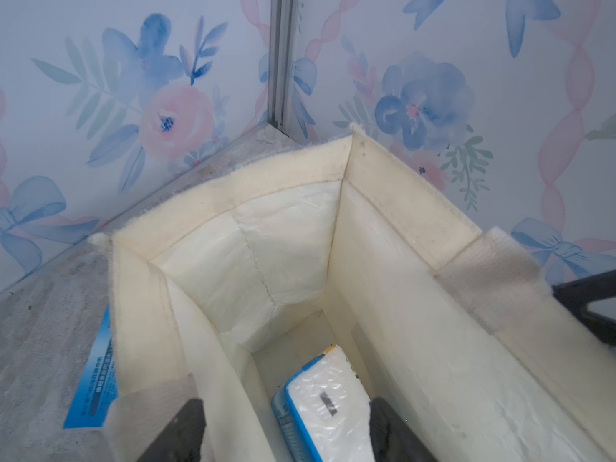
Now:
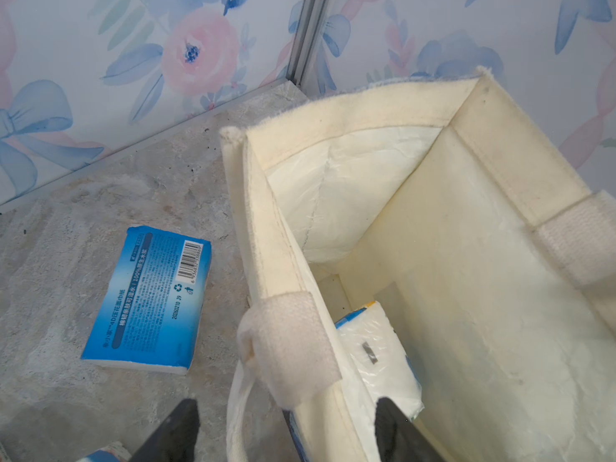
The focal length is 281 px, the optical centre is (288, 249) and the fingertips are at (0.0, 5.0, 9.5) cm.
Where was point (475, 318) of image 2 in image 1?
[414, 364]
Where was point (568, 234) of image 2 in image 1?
[468, 276]
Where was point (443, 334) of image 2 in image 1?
[396, 379]
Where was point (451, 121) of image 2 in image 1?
[344, 174]
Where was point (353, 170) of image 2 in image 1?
[272, 227]
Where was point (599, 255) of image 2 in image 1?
[503, 296]
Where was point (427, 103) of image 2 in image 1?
[312, 164]
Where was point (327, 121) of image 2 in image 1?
[209, 201]
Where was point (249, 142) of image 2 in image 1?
[115, 245]
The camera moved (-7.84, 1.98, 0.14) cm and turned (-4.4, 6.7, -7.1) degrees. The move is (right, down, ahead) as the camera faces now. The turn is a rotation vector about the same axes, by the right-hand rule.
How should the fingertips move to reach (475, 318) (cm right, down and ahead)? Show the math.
Match in image 1: (414, 364)
Lens distortion: small
Without the rotation = (414, 364) rotated by (4.4, -6.7, 7.1) degrees = (361, 347)
Shift in x = 361 - 475 = -114 px
Pixels from centre = 361 - 288 = 73 px
Depth = (focal length × move right - pixels from centre × move ahead) / shift = (281 × (-7.84) - 73 × 0.14) / (-114) = (-2203.04 - 10.22) / (-114) = -2213.26 / (-114) = 19.4 cm
Right of the camera ≈ 13.0 cm
Down from the camera ≈ 4.4 cm
From the fingertips = (right, down, depth) - fingertips = (13.0, 4.4, 19.4) - (0.0, 5.0, 9.5) = (13.0, -0.6, 9.9) cm
Between the fingers? no
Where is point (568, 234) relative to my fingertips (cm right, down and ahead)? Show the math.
Match in image 1: (468, 276)
Lens distortion: small
Without the rotation = (468, 276) rotated by (4.4, -6.7, 7.1) degrees = (421, 272)
Shift in x = 421 - 568 = -147 px
Pixels from centre = 421 - 288 = 133 px
Depth = (focal length × move right - pixels from centre × move ahead) / shift = (281 × (-7.84) - 133 × 0.14) / (-147) = (-2203.04 - 18.62) / (-147) = -2221.66 / (-147) = 15.1 cm
Right of the camera = (x - centre x) × depth / focal length = (568 - 288) × 15.1 / 281 = 15.0 cm
Down from the camera = (y - centre y) × depth / focal length = (234 - 249) × 15.1 / 281 = -0.8 cm
From the fingertips = (right, down, depth) - fingertips = (15.0, -0.8, 15.1) - (0.0, 5.0, 9.5) = (15.0, -5.8, 5.6) cm
Between the fingers? no
